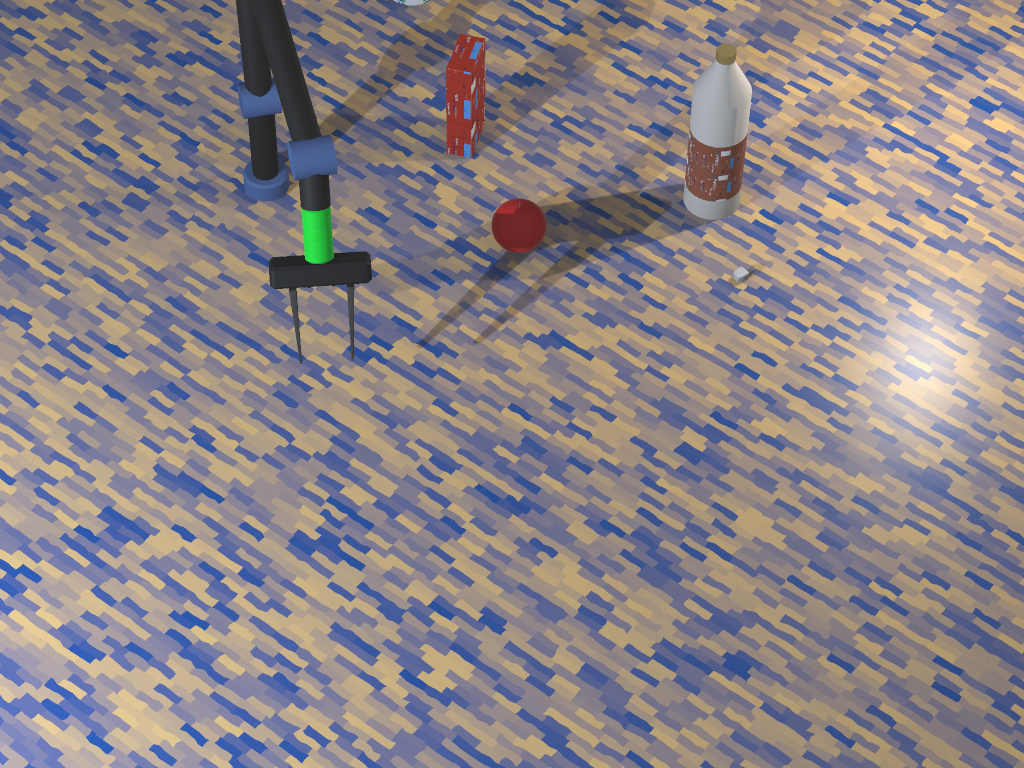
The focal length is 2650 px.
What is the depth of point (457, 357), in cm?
390.9
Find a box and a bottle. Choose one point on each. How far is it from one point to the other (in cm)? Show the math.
Box: pixel (465, 95), depth: about 408.2 cm
Bottle: pixel (717, 137), depth: about 396.8 cm
Difference in the image plane: about 38.7 cm
Depth difference = 408.2 - 396.8 = 11.4 cm
Straight-line distance = sqrt(difference in the image plane^2 + depth difference^2) = sqrt(38.7^2 + 11.4^2) = 40.3 cm
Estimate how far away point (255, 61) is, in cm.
392.2
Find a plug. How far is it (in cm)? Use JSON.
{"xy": [743, 273], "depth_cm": 400.8}
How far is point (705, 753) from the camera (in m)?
3.465
